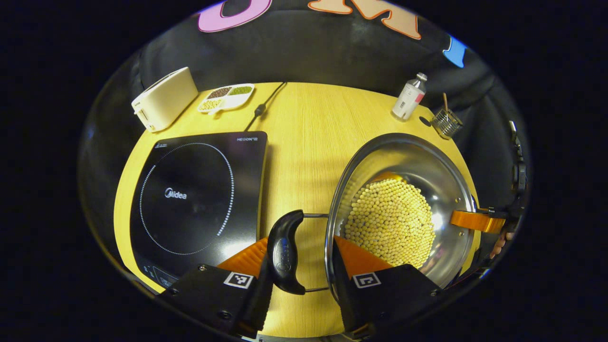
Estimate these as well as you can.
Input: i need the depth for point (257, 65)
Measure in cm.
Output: The camera is 34.5 centimetres from point (257, 65).
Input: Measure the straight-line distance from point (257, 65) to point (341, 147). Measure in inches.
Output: Around 15.7 inches.
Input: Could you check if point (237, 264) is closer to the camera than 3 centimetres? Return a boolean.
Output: false
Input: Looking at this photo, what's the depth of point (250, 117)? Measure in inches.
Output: 12.4 inches from the camera.
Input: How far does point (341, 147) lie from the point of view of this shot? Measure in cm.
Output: 28.4 centimetres or so.
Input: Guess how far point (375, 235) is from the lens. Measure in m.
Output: Roughly 0.164 metres from the viewpoint.
